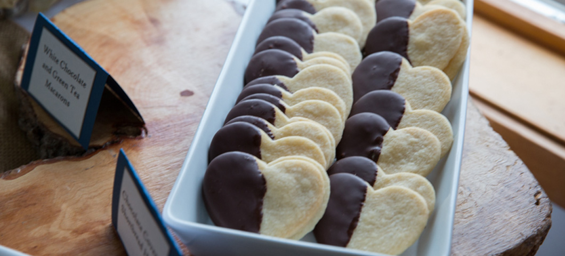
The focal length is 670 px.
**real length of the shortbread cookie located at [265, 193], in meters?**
0.065 meters

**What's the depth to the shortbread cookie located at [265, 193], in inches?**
13.6 inches

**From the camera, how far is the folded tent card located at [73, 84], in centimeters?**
41.2 centimeters

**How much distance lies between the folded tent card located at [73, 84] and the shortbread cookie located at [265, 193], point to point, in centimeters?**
15.0 centimeters

